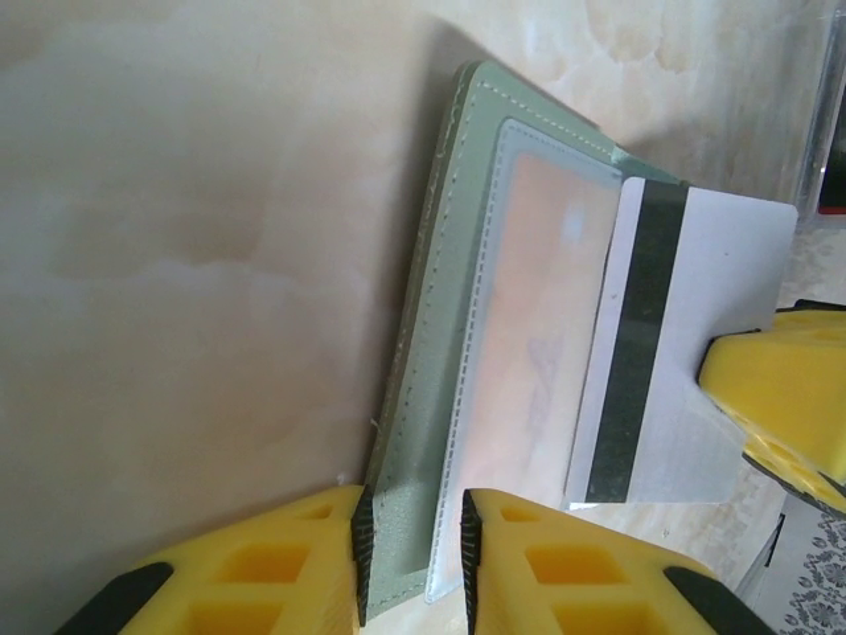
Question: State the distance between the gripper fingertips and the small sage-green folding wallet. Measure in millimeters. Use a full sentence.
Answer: The small sage-green folding wallet lies roughly 73 mm from the fingertips.

